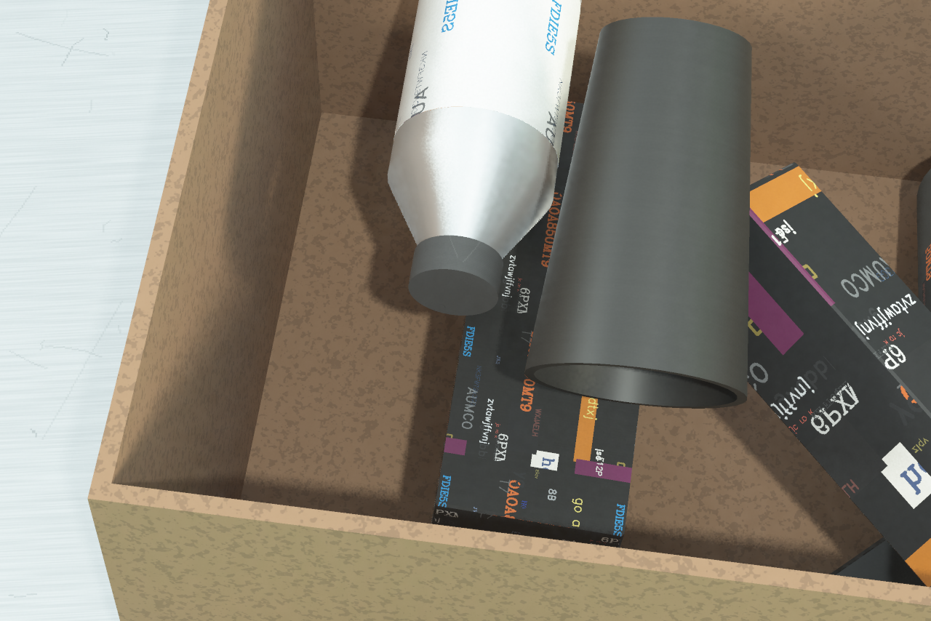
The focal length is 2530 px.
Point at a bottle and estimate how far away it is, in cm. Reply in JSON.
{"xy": [479, 139], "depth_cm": 83.1}
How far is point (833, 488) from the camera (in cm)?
94.5
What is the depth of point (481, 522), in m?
0.828
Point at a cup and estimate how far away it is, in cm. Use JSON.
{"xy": [654, 225], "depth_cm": 75.5}
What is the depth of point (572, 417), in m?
0.843
